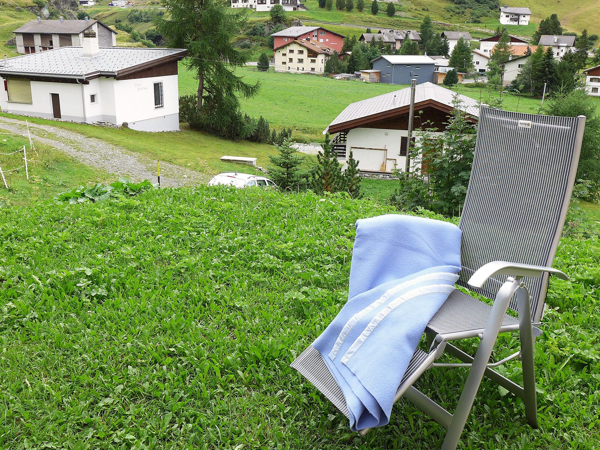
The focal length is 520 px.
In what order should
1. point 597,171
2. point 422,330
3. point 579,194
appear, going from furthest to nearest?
point 597,171 > point 579,194 > point 422,330

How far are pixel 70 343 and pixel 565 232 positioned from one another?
6.20 m

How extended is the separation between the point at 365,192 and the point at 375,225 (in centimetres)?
1657

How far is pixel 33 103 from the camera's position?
2595cm

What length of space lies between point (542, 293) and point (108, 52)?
29.5 meters

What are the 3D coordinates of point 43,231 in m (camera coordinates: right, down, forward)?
(-2.12, 0.05, 4.32)

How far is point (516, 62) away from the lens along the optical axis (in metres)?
73.3

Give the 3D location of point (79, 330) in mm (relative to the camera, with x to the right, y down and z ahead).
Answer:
(-1203, 578, 2848)

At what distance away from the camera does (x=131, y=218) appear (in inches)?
186

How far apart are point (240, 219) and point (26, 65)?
1031 inches

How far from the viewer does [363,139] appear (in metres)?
23.4

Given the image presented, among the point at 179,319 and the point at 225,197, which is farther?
the point at 225,197

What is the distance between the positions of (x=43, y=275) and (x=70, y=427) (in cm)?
156

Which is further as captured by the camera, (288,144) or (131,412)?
(288,144)

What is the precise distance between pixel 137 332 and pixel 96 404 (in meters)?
0.56

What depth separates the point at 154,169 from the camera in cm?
1938

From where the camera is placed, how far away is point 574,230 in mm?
7402

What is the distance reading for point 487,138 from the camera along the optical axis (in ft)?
8.83

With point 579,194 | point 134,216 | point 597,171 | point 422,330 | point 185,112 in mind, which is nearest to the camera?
point 422,330

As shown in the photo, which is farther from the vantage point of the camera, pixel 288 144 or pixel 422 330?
pixel 288 144

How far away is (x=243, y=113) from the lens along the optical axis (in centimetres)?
3569

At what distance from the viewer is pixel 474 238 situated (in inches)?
104

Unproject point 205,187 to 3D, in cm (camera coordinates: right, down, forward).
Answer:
(-111, -43, 611)
